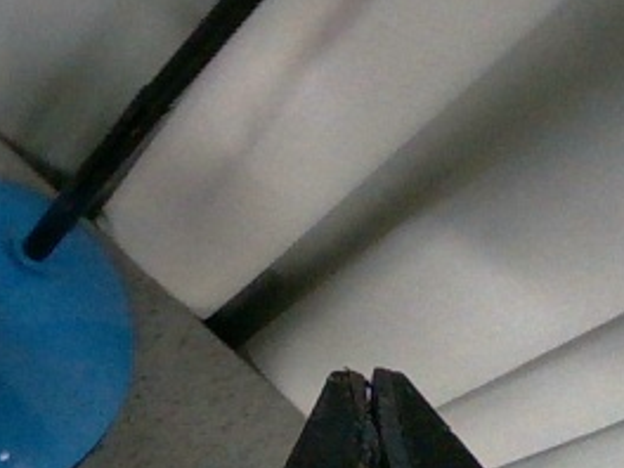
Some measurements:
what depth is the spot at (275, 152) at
350 millimetres
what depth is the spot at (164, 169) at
383 millimetres
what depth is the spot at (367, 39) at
296 millimetres
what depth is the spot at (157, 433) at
408 millimetres
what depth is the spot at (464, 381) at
378 millimetres
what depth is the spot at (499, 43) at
290 millimetres
